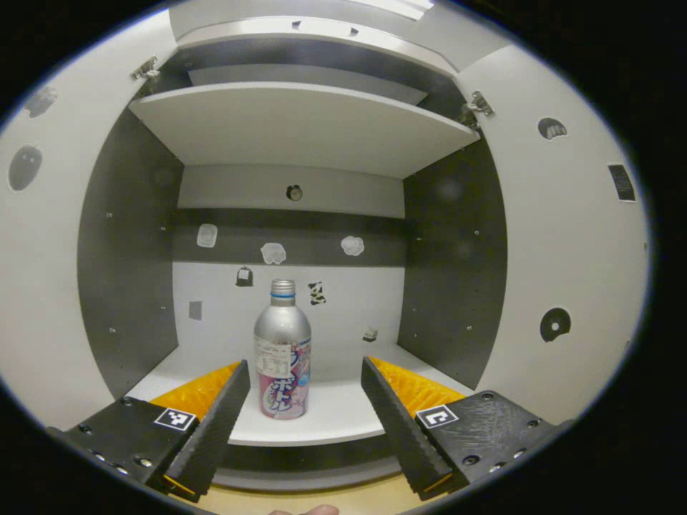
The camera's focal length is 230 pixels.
(1) camera distance: the surface at (300, 254) less than the surface at (490, 304)?
Solution: nope
(2) Would you say the surface at (205, 185) sits under 21 centimetres away from the camera?
Solution: nope
(3) How far from the camera would you say the surface at (184, 115) is? I need it in cm. Round it. Reply in plain English.
Solution: In this image, the depth of the surface at (184, 115) is roughly 19 centimetres.
(4) what depth is the surface at (162, 403) at
I need it in cm. Round it. Reply in plain English.
Solution: From where the picture was taken, the surface at (162, 403) is about 6 centimetres away.
(5) Depth of the surface at (413, 388) from the viewer? I need it in cm. Round it. Reply in plain English.
Solution: The surface at (413, 388) is at a depth of 10 centimetres.
(6) Depth estimate for the surface at (285, 254), please. I need it in cm. Round it. Reply in plain English.
Solution: The depth at the surface at (285, 254) is 41 centimetres.
(7) how far apart the surface at (490, 304) and the surface at (300, 254)
I need it in cm. Round it. Reply in plain English.
Solution: The estimated distance from the surface at (300, 254) to the surface at (490, 304) is 34 centimetres.
